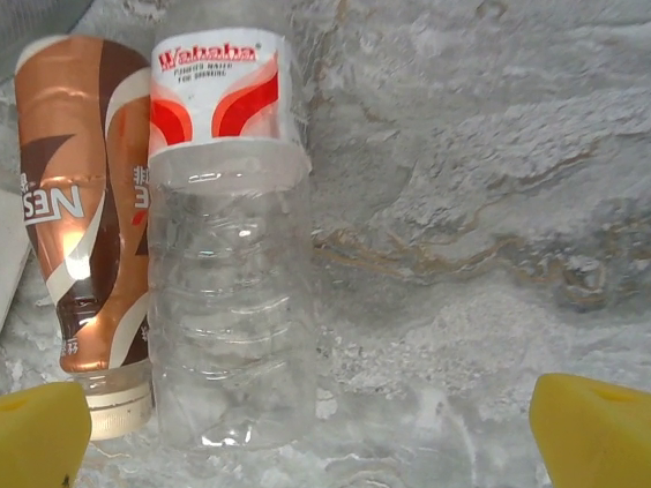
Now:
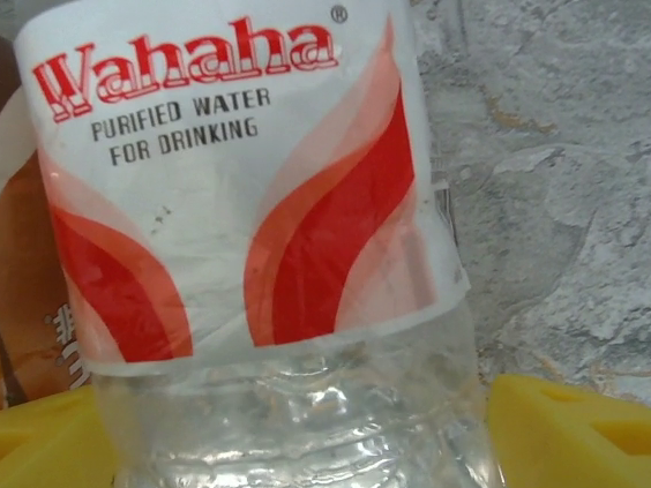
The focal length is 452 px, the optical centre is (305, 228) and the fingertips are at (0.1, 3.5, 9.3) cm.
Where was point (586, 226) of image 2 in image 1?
[413, 167]
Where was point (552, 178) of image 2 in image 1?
[395, 144]
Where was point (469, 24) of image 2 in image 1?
[356, 76]
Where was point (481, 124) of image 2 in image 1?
[361, 119]
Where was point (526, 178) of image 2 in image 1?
[383, 144]
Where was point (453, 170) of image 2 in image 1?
[346, 140]
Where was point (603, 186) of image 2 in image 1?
[420, 148]
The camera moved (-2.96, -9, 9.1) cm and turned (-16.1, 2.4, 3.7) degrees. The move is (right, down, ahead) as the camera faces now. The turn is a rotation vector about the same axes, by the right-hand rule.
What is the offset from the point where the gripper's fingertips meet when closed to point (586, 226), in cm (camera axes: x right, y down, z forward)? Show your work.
Same point in image 1: (413, 167)
Lens distortion: small
Corrected for the turn = (413, 167) rotated by (16.1, -2.4, -3.7) degrees = (393, 23)
Parallax in y = 23 - 226 = -203 px
Pixels from centre = 23 - 228 = -205 px
Depth = (focal length · move down - pixels from centre · move ahead) / parallax = (452 · (-9) - (-205) · 9.1) / (-203) = (-4068 - (-1865.5)) / (-203) = -2202.5 / (-203) = 10.8 cm
Right of the camera = (x - centre x) · depth / focal length = (586 - 305) · 10.8 / 452 = 6.7 cm
Down from the camera = (y - centre y) · depth / focal length = (226 - 228) · 10.8 / 452 = 0.0 cm
Offset = (right, down, depth) - fingertips = (6.7, 0.0, 10.8) - (0.1, 3.5, 9.3) = (6.6, -3.5, 1.5) cm
Between the fingers? no
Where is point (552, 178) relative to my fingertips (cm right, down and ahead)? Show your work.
Same point in image 1: (395, 144)
Lens distortion: small
Corrected for the turn = (395, 144) rotated by (16.1, -2.4, -3.7) degrees = (373, -3)
Parallax in y = -3 - 178 = -181 px
Pixels from centre = -3 - 228 = -231 px
Depth = (focal length · move down - pixels from centre · move ahead) / parallax = (452 · (-9) - (-231) · 9.1) / (-181) = (-4068 - (-2102.1)) / (-181) = -1965.9 / (-181) = 10.9 cm
Right of the camera = (x - centre x) · depth / focal length = (552 - 305) · 10.9 / 452 = 6.0 cm
Down from the camera = (y - centre y) · depth / focal length = (178 - 228) · 10.9 / 452 = -1.2 cm
Offset = (right, down, depth) - fingertips = (6.0, -1.2, 10.9) - (0.1, 3.5, 9.3) = (5.9, -4.7, 1.6) cm
Between the fingers? no
